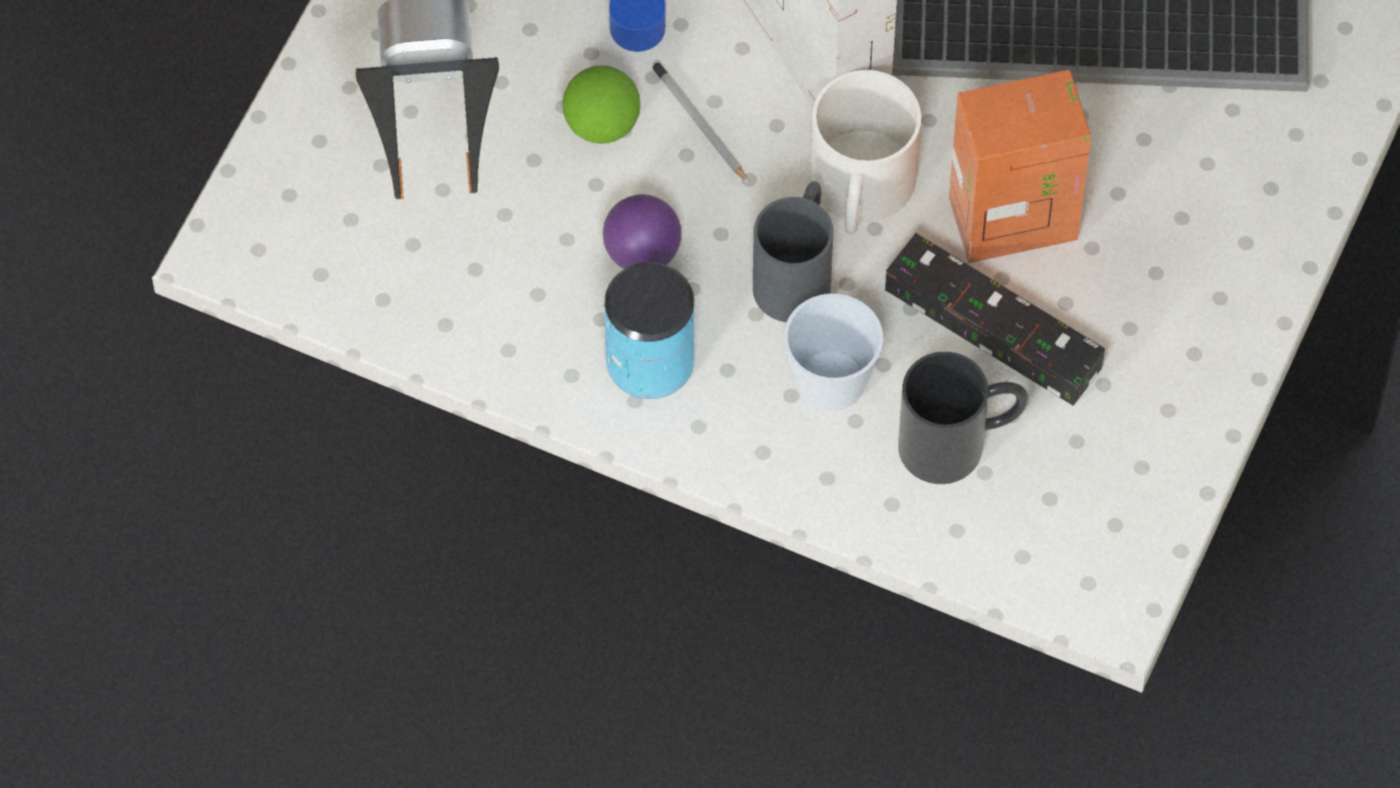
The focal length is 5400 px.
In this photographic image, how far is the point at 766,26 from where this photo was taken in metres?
4.640

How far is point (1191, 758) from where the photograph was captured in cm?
537.5

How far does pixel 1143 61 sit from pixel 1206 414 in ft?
1.103

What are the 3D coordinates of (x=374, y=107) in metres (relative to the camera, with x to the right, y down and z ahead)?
(-0.268, -0.236, 4.453)

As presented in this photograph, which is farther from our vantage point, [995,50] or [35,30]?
[35,30]

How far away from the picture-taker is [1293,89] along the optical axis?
15.185ft

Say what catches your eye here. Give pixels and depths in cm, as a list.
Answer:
- box (1019, 165): 442.5 cm

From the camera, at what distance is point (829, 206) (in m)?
4.571

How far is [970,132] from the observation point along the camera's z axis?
14.473 ft

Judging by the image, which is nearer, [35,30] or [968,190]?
[968,190]

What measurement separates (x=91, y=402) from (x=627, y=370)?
4.065 ft

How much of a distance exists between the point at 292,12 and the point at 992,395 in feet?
5.193

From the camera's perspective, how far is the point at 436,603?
545.2 cm

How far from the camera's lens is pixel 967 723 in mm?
5392

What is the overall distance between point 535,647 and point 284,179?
96.3 cm

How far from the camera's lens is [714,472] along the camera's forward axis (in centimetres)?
446.4

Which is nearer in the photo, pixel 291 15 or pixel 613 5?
pixel 613 5

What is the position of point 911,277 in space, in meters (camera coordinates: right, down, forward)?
(0.176, -0.097, 4.507)
